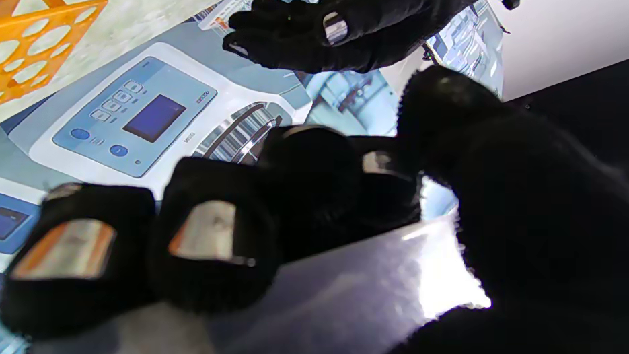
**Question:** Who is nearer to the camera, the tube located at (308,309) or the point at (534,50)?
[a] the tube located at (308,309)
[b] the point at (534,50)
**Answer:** a

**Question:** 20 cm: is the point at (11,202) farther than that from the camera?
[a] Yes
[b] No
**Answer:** a

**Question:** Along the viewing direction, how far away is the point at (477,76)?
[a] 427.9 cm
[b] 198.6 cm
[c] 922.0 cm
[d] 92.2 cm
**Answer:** b

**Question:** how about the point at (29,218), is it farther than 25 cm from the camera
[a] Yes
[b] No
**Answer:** a

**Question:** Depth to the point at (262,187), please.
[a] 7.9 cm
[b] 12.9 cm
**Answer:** a

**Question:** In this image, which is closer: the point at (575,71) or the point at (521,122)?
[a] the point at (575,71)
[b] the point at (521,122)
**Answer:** b

